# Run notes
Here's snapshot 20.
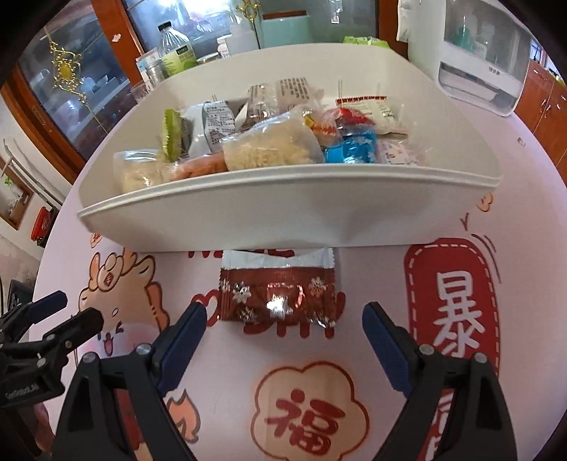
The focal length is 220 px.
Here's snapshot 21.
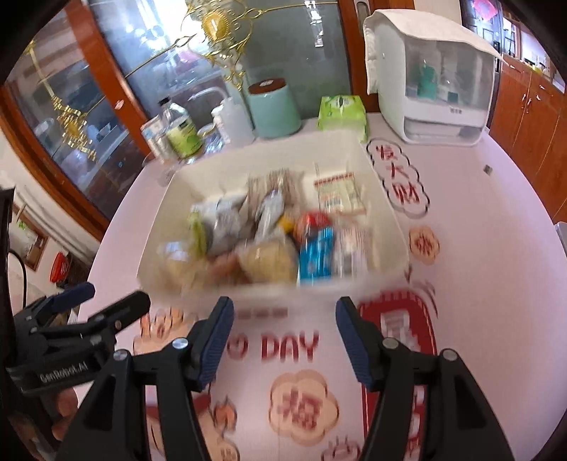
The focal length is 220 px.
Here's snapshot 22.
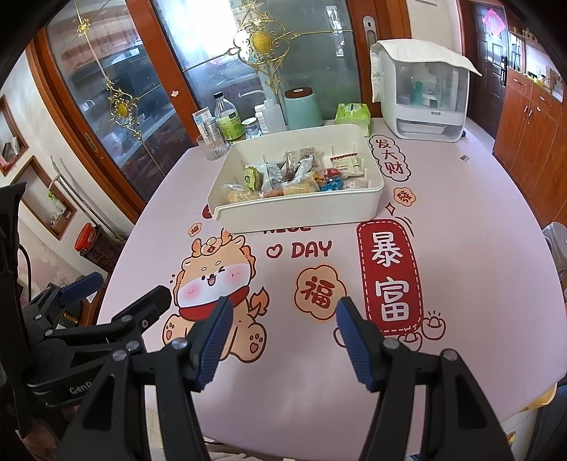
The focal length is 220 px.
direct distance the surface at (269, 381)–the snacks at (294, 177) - 367 mm
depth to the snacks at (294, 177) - 420 mm
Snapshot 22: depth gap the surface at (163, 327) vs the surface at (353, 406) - 130 mm
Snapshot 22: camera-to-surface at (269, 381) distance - 264 mm
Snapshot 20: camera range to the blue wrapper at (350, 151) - 123 mm
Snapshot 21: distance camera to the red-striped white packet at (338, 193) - 320 mm
